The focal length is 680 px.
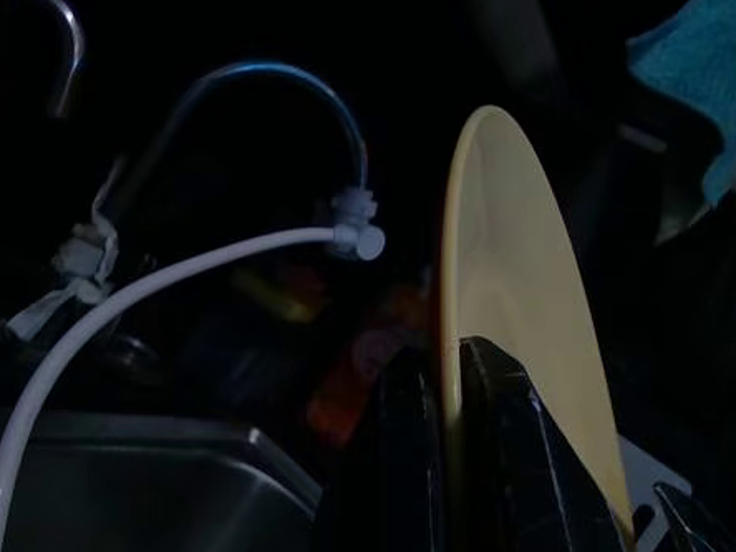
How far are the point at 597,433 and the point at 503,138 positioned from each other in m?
0.116

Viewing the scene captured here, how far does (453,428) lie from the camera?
8.2cm

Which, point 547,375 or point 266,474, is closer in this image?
point 547,375

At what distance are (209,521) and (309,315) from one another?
0.221 meters

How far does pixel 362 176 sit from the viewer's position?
1.822 feet

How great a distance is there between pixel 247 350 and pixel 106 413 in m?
0.170

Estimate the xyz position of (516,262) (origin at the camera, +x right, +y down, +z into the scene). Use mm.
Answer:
(45, -4, 204)

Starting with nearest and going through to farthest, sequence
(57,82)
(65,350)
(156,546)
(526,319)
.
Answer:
1. (526,319)
2. (57,82)
3. (65,350)
4. (156,546)

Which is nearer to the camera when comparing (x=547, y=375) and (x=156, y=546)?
(x=547, y=375)

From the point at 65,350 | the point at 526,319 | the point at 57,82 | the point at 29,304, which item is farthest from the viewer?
the point at 29,304

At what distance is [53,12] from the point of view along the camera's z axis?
0.269 metres

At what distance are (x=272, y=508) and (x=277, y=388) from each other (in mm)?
146

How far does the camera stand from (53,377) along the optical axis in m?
0.346

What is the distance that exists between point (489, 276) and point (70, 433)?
1.379ft

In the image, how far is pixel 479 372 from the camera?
8.8 cm

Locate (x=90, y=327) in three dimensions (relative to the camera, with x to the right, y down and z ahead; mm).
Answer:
(-152, 28, 374)

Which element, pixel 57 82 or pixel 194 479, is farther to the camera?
pixel 194 479

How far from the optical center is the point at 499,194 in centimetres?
18.8

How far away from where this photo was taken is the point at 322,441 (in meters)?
0.751

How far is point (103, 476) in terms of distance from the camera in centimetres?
53.9

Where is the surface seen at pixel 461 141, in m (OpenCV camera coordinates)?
(0.018, -0.025, 0.125)

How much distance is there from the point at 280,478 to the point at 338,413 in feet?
0.352

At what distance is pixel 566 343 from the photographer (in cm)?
22.7
